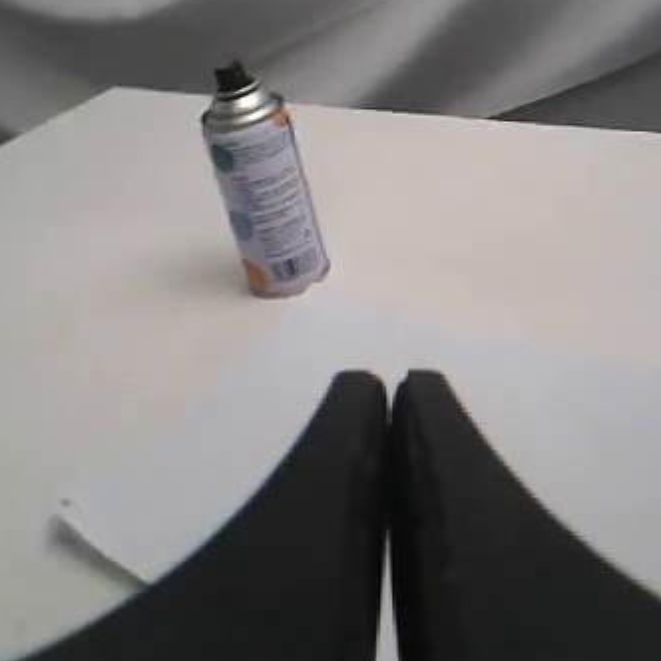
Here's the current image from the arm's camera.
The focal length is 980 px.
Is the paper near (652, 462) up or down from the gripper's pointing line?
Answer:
down
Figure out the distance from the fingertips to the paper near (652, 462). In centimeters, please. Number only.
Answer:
37.0
